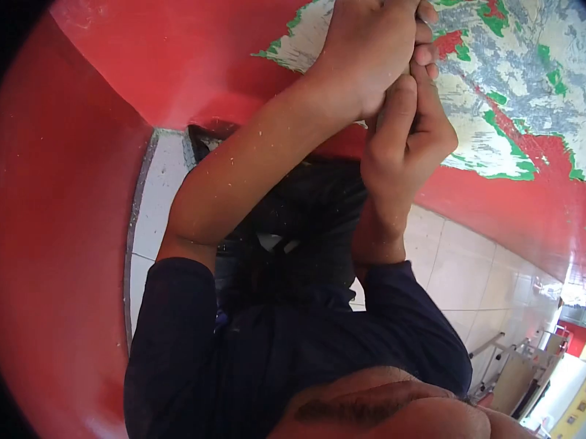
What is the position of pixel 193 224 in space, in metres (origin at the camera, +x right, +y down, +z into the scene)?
(-0.103, 0.004, 0.217)

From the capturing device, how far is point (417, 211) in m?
0.875

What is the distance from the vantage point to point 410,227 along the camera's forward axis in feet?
2.839

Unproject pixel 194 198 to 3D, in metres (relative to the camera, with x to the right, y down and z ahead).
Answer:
(-0.096, -0.021, 0.206)

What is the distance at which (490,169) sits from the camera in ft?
1.028

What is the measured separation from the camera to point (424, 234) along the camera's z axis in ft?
2.937

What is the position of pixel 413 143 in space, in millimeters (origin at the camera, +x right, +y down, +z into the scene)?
(84, -56, 137)

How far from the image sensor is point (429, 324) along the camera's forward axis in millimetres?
212

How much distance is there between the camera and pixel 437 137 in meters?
0.127

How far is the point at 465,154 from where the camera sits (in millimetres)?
321

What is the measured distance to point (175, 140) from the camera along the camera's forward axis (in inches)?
26.70

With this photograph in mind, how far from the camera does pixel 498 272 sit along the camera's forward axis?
112.5cm
